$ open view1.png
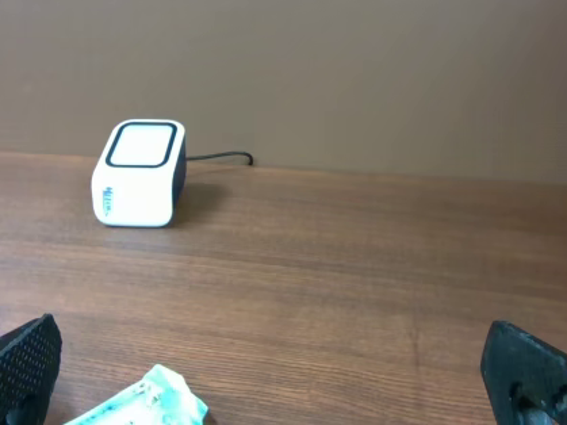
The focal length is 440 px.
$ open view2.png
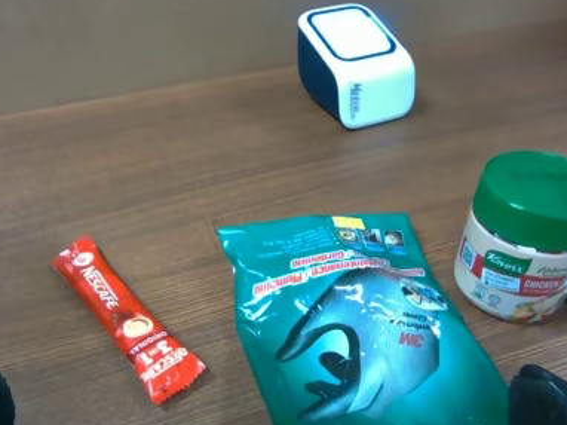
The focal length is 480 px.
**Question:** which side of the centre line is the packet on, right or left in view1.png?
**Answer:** left

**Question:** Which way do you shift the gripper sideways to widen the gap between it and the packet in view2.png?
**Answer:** left

